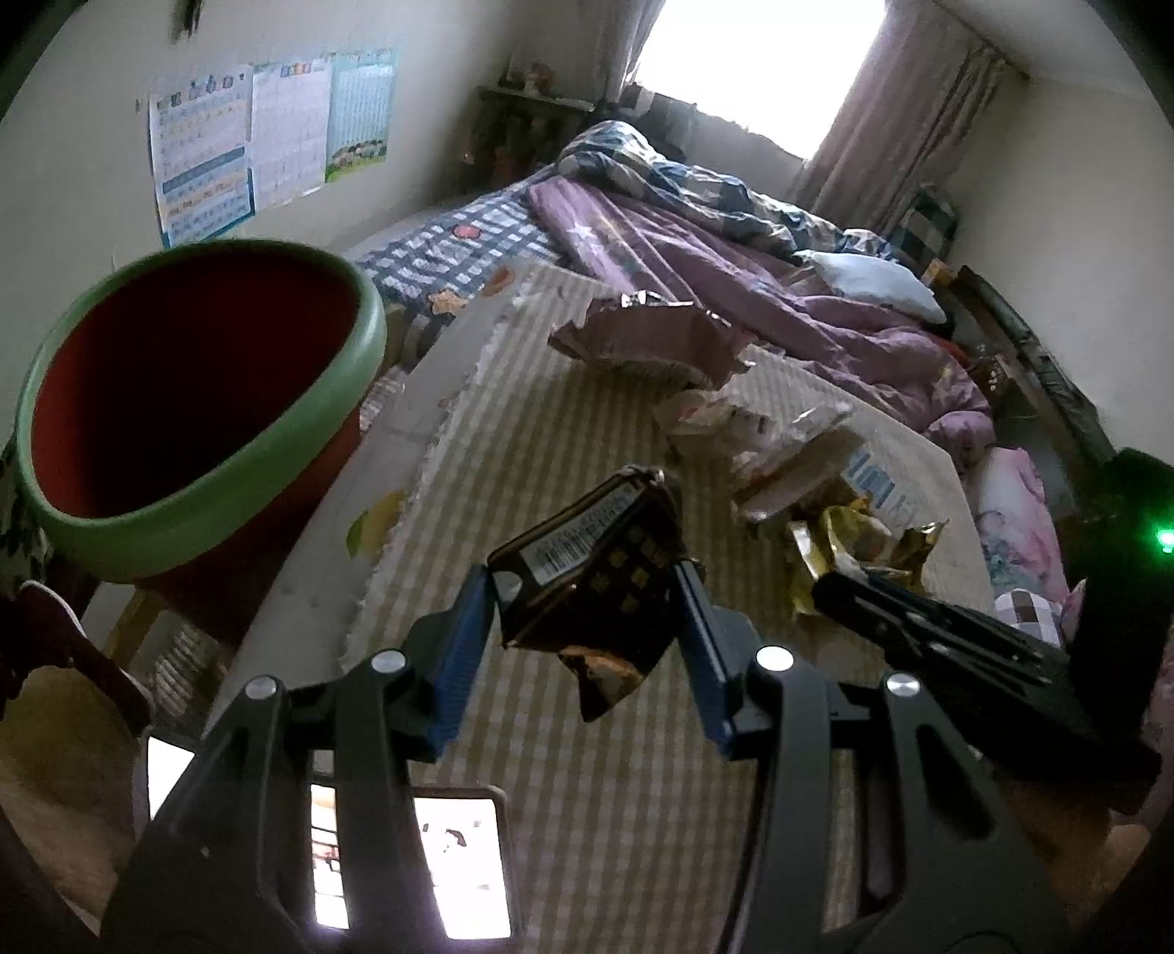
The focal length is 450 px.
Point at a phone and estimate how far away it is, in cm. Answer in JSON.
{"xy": [462, 823], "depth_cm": 12.1}
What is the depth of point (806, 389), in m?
0.376
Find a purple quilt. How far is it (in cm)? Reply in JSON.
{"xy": [866, 349], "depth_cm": 102.1}
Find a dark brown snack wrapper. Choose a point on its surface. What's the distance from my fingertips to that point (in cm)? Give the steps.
Where the fingertips would meet: at (584, 578), depth ~ 13.1 cm
Dark brown snack wrapper: at (585, 584), depth ~ 10.3 cm
Forward = object depth - fingertip depth = 10.3 - 13.1 = -2.8 cm
Right of the fingertips ~ 0.0 cm
Down from the fingertips ~ -0.6 cm
Straight-line distance = sqrt(forward**2 + right**2 + down**2) = sqrt((-2.8)**2 + 0.0**2 + (-0.6)**2) = 2.9 cm
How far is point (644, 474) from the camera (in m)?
0.111
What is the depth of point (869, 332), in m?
1.120
